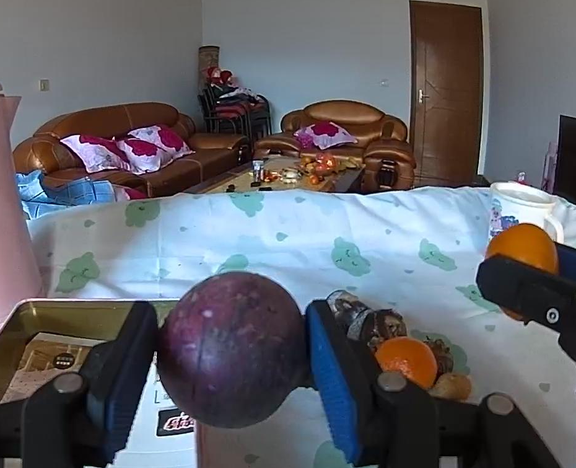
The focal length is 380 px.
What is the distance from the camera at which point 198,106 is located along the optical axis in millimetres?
4422

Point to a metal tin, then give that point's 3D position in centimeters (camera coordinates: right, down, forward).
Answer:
(43,335), at (-20.2, 9.0, 26.3)

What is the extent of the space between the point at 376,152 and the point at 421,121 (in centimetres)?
120.1

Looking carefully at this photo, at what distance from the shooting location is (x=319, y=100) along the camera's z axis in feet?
13.989

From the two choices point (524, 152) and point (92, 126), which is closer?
point (92, 126)

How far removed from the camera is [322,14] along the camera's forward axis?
154.14 inches

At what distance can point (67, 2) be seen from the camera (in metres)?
2.295

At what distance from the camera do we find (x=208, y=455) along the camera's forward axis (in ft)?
0.648

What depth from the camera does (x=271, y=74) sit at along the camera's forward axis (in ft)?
14.107

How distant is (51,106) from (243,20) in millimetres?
2745

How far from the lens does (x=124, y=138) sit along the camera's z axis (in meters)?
2.742

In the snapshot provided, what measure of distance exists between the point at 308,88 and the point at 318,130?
0.959 meters

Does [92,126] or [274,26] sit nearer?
[92,126]

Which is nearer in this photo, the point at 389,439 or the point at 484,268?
the point at 389,439

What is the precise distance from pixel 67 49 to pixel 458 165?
13.917ft

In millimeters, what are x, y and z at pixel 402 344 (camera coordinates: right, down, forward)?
(81, 76, 248)

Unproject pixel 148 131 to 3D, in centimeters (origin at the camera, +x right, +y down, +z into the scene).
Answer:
(-114.4, -85.3, 290.3)

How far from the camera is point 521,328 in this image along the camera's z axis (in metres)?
0.320
